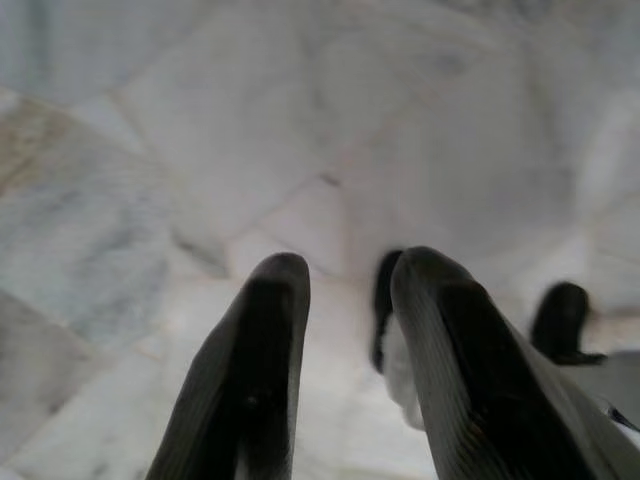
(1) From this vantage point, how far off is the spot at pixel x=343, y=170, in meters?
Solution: about 0.667 meters
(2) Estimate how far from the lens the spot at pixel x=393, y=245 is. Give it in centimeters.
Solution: about 66.7 centimeters
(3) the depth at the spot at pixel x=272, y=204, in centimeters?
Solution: about 67.2 centimeters
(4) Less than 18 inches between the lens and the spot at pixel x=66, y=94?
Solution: no
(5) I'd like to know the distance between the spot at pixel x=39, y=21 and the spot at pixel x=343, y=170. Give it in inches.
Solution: about 28.1 inches
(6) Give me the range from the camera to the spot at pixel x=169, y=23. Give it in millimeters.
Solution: about 799 millimeters
